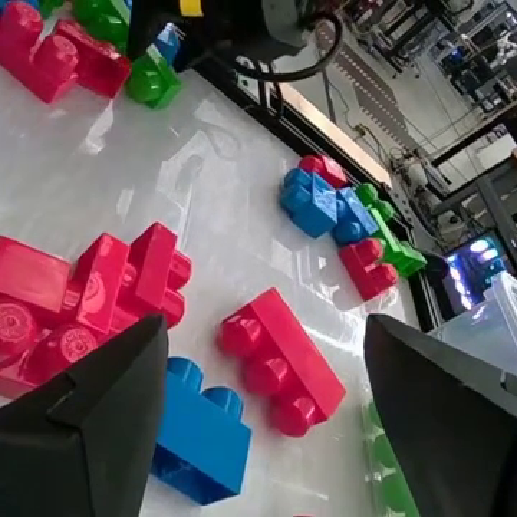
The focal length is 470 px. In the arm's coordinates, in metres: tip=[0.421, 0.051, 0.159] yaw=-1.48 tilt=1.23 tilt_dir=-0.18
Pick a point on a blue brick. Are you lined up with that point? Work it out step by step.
Blue brick: pixel (356, 227)
Spot straight below the gripper: (17, 509)
Offset right in the picture ≈ 0.267 m
Offset up in the picture ≈ 0.333 m
Picture right, in the arm's axes = (cos(yaw), sin(yaw)) = (cos(-1.48), sin(-1.48)) = (0.091, -0.996)
Picture up, in the arm's axes = (-sin(yaw), cos(yaw)) = (0.996, 0.091)
Move = offset right × picture right + offset up × picture up = 0.267 × (0.091, -0.996) + 0.333 × (0.996, 0.091) = (0.356, -0.236) m
Target = tip + move = (0.421, 0.051) + (0.356, -0.236) = (0.777, -0.185) m
Length of the move = √(0.356² + (-0.236)²) = 0.427 m
Lined up (within 0.02 m)? 0.427 ≥ 0.02, so no
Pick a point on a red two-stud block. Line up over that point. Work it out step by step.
Red two-stud block: pixel (375, 277)
Spot straight below the gripper: (17, 509)
Offset right in the picture ≈ 0.296 m
Offset up in the picture ≈ 0.281 m
Picture right, in the arm's axes = (cos(yaw), sin(yaw)) = (cos(-1.48), sin(-1.48)) = (0.091, -0.996)
Picture up, in the arm's axes = (-sin(yaw), cos(yaw)) = (0.996, 0.091)
Move = offset right × picture right + offset up × picture up = 0.296 × (0.091, -0.996) + 0.281 × (0.996, 0.091) = (0.307, -0.269) m
Target = tip + move = (0.421, 0.051) + (0.307, -0.269) = (0.728, -0.218) m
Length of the move = √(0.307² + (-0.269)²) = 0.408 m
Lined up before the move (within 0.02 m)? 0.408 ≥ 0.02, so no
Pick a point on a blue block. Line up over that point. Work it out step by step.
Blue block: pixel (308, 194)
Spot straight below the gripper: (17, 509)
Offset right in the picture ≈ 0.189 m
Offset up in the picture ≈ 0.329 m
Picture right, in the arm's axes = (cos(yaw), sin(yaw)) = (cos(-1.48), sin(-1.48)) = (0.091, -0.996)
Picture up, in the arm's axes = (-sin(yaw), cos(yaw)) = (0.996, 0.091)
Move = offset right × picture right + offset up × picture up = 0.189 × (0.091, -0.996) + 0.329 × (0.996, 0.091) = (0.345, -0.158) m
Target = tip + move = (0.421, 0.051) + (0.345, -0.158) = (0.766, -0.107) m
Length of the move = √(0.345² + (-0.158)²) = 0.379 m
Lined up before the move (within 0.02 m)? 0.379 ≥ 0.02, so no
